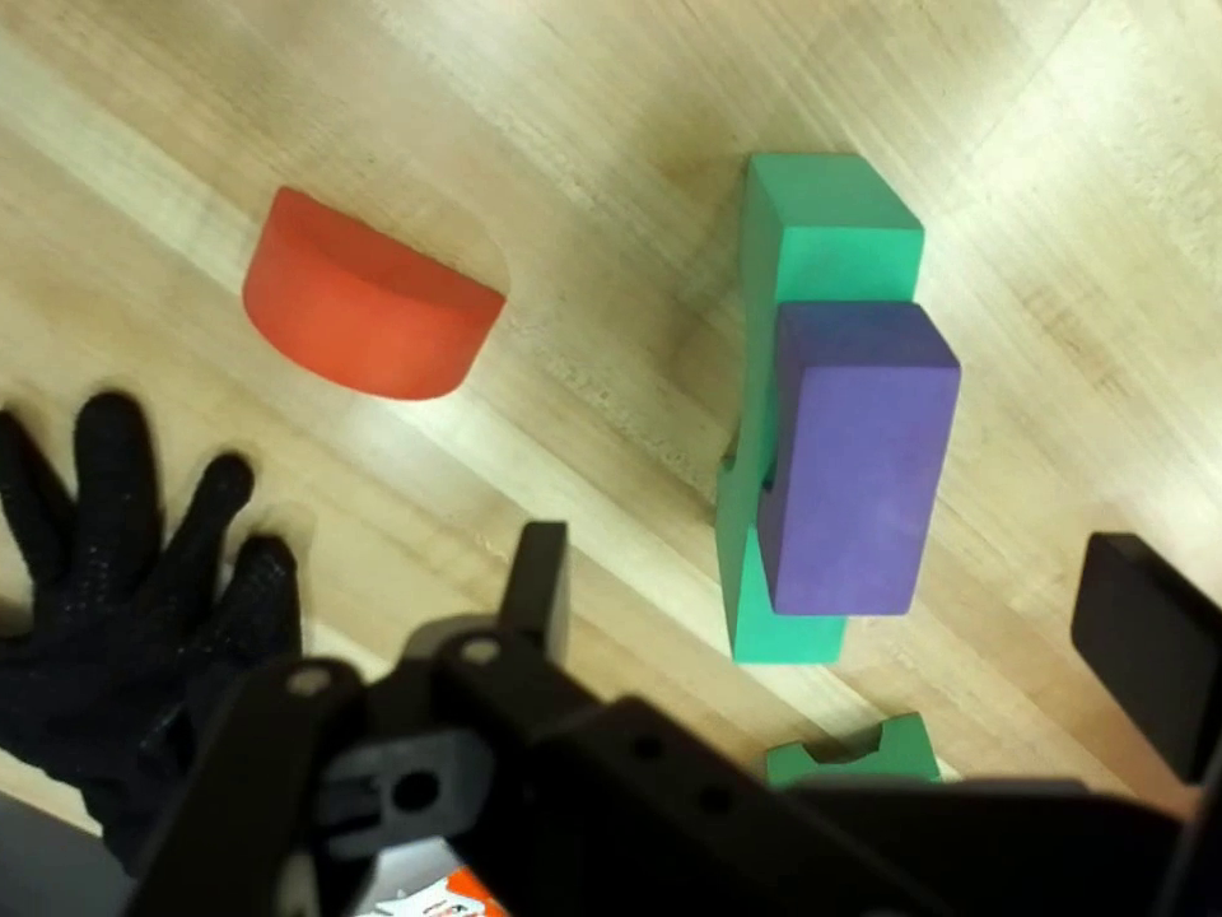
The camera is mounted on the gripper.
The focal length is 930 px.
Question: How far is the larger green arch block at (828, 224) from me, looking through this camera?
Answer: Close to 23.7 centimetres.

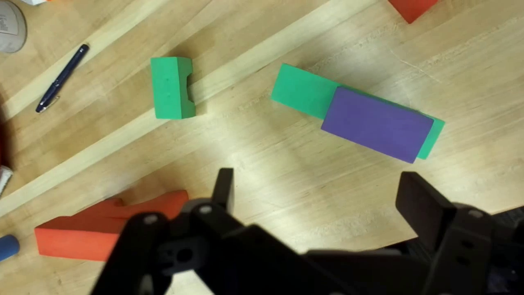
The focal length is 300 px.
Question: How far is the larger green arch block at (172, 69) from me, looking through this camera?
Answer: Close to 36.0 centimetres.

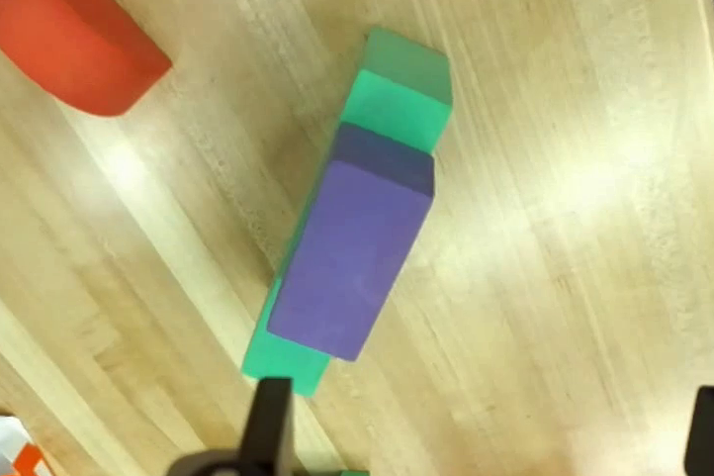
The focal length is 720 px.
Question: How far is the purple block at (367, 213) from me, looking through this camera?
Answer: Close to 24.7 centimetres.

